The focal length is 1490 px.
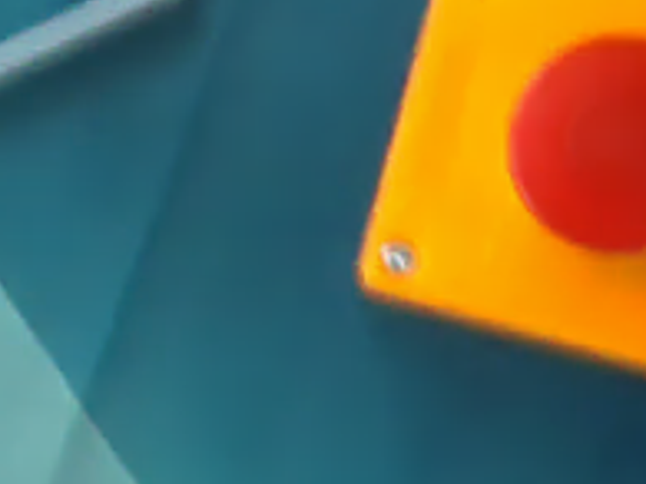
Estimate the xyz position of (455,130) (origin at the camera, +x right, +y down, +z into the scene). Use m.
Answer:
(0.026, -0.022, 0.294)

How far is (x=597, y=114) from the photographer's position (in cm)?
27.1

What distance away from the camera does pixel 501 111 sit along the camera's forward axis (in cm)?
29.4

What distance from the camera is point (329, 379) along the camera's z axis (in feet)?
1.159

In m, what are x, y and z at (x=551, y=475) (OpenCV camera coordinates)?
(0.054, 0.055, 0.352)

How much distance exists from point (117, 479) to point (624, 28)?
156mm

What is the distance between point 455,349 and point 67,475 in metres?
0.097

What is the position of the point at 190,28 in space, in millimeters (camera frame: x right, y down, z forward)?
(-31, -51, 359)

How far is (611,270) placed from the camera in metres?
0.292

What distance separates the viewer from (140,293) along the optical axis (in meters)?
0.355

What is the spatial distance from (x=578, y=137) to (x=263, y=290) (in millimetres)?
108

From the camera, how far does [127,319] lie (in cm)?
35.4

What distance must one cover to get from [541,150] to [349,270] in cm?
9.4

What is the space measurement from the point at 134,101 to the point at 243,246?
43 mm

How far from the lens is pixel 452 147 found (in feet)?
0.963

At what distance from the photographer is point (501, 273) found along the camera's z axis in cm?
29.2

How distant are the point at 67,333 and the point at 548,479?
4.69 inches

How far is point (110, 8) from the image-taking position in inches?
13.60
